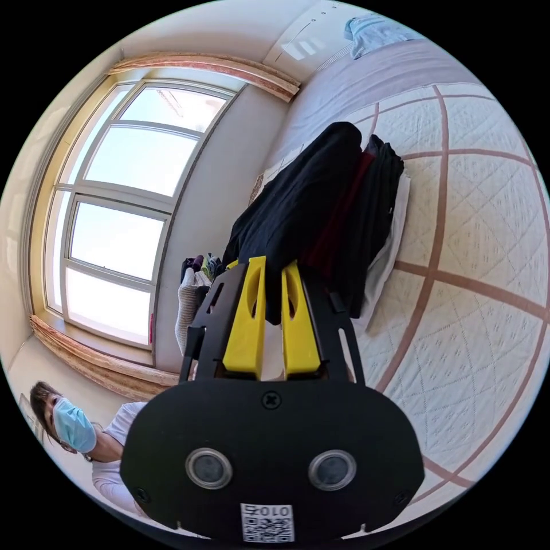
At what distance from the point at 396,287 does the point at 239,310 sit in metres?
0.18

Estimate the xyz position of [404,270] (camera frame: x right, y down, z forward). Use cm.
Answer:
(15.4, -1.2, 15.2)

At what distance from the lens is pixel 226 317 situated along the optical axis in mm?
76

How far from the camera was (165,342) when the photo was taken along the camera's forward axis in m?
1.03

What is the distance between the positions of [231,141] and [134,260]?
1.16 m

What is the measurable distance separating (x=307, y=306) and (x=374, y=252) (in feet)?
0.40

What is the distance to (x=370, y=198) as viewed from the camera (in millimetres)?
132

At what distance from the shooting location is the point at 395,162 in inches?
5.09

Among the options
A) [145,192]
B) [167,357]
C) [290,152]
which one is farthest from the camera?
[167,357]

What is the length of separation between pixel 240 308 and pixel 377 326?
0.17 meters

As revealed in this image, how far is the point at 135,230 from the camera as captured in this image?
0.91m

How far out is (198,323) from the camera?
0.07 m

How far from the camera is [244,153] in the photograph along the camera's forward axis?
903 mm

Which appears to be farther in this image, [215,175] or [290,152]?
[215,175]

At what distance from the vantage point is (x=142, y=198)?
837 millimetres

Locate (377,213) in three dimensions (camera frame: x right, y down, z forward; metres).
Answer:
(0.107, -0.069, 0.137)

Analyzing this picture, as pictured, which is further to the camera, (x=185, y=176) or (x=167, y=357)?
(x=167, y=357)

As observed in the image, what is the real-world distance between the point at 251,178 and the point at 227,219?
33.1 centimetres

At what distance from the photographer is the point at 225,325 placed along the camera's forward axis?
7.3cm

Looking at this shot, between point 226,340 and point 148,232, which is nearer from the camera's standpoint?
point 226,340

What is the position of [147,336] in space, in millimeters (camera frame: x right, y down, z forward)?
(-1156, 507, 1119)

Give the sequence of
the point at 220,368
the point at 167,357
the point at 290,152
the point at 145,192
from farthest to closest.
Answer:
the point at 167,357 → the point at 145,192 → the point at 290,152 → the point at 220,368

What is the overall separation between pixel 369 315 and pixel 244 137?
52.35 inches
